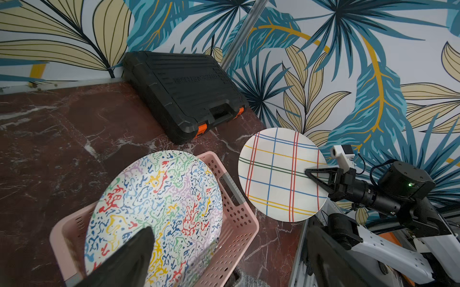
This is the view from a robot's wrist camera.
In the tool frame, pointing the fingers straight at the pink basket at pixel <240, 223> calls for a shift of 2.7 cm right and 26.2 cm down.
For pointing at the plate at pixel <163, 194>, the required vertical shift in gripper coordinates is down.
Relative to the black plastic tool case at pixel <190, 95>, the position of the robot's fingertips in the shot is lower.
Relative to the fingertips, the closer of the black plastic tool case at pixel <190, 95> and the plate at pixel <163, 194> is the plate.
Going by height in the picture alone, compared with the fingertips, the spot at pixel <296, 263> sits lower.
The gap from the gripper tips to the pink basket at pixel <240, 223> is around 33.8 cm.
